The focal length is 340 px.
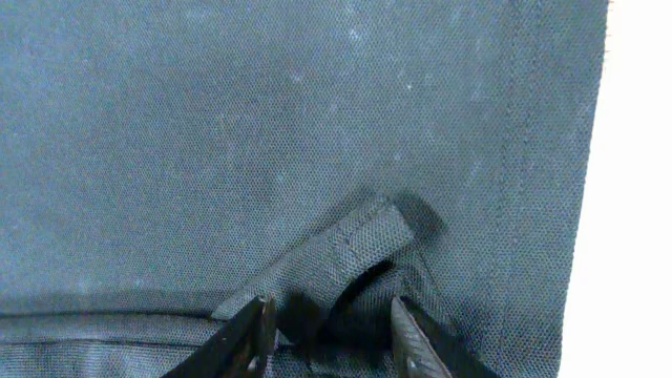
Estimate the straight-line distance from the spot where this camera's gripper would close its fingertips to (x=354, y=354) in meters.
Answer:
0.015

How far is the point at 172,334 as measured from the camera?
0.113 metres

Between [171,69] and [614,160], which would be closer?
[614,160]

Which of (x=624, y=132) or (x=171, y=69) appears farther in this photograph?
(x=171, y=69)

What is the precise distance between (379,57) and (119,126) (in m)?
0.092

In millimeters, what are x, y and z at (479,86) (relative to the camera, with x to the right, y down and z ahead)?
(39, -27, 89)

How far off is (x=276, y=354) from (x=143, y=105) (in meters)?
0.093

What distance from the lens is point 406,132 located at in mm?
95

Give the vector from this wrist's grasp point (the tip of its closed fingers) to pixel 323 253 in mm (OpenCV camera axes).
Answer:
(-2, -16, 1)

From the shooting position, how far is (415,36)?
0.308ft

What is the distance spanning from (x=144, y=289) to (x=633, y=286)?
0.150m

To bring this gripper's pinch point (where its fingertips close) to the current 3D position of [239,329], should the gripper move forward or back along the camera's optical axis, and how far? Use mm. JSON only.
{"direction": "back", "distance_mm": 24}

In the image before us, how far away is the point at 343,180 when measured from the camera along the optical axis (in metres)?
0.100

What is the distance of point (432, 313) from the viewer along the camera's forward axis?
9.3 cm

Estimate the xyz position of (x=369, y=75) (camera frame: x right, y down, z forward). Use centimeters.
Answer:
(1.0, -3.2, 9.8)

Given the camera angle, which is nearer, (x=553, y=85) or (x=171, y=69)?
(x=553, y=85)

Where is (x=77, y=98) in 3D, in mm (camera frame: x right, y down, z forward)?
(-92, -32, 121)

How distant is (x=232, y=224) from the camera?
0.361 feet

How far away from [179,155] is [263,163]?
0.101 ft

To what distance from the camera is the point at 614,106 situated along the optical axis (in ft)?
0.278

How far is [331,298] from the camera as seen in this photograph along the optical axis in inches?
3.73

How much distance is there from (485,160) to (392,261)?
1.47 inches

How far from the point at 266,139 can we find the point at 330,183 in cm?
2.5

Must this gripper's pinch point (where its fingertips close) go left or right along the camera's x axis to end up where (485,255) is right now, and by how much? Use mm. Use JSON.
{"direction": "right", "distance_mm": 42}

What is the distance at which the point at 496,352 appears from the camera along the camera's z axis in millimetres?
92
